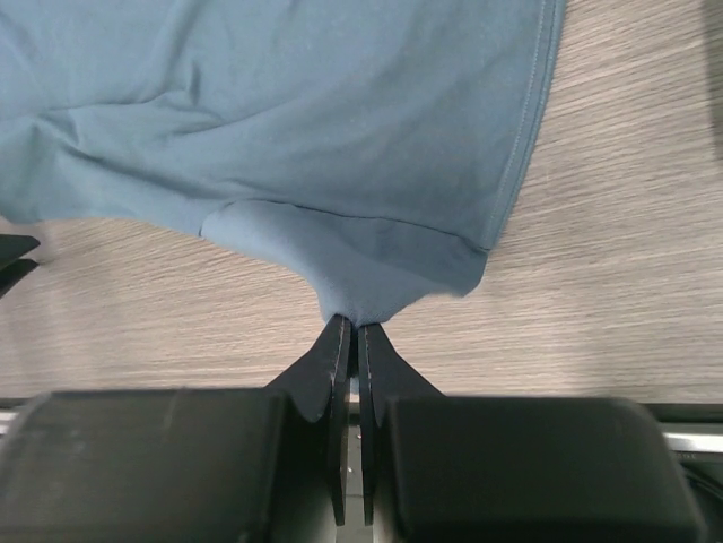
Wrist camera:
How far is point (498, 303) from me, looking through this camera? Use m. 0.27m.
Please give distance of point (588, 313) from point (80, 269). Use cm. Best guess: 48cm.
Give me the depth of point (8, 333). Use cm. I'd say 56cm.
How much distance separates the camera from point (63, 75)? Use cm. 41cm or so.
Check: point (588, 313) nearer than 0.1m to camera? no
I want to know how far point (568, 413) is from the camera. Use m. That's 0.03m.
